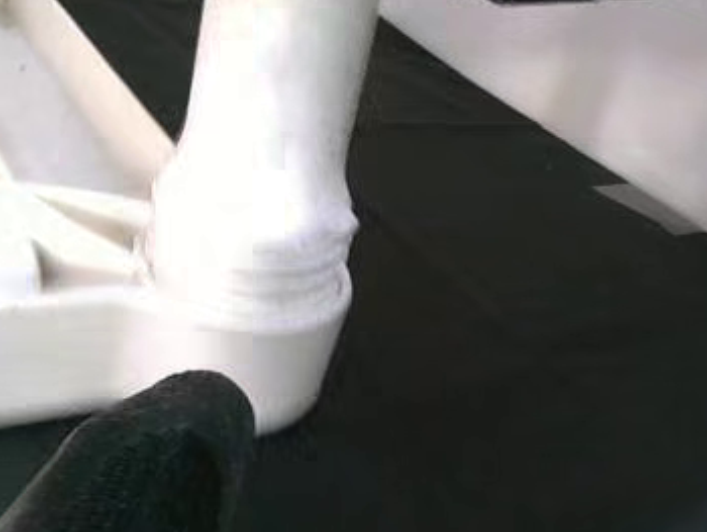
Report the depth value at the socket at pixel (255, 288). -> 8.8 inches.
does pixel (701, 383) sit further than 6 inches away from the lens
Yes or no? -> Yes.
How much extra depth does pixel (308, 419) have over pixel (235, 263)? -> 1.9 inches.
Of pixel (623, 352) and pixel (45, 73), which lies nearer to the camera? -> Pixel (623, 352).
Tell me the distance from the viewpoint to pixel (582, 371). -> 12.9 inches.
